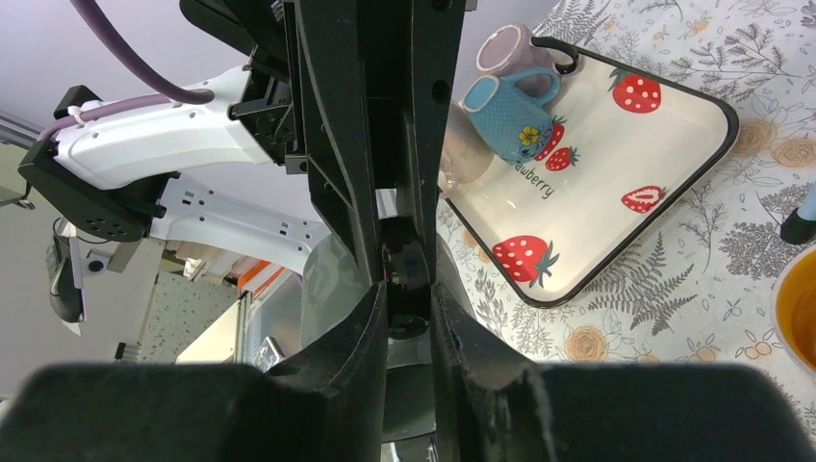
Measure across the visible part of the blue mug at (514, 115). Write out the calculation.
Real span ≈ 10.9 cm
Endpoints: (508, 75), (522, 163)
Apparent span = √((522 - 508)² + (163 - 75)²) = 89 px
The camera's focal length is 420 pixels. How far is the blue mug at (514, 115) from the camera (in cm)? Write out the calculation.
Distance = focal length · real span / apparent span = 420 · 10.9 / 89 = 51.4 cm
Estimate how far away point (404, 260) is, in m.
0.150
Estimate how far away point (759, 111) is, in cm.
36.9
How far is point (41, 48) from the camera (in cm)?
55.5
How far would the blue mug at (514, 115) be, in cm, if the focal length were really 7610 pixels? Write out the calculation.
Distance = focal length · real span / apparent span = 7610 · 10.9 / 89 = 932.0 cm
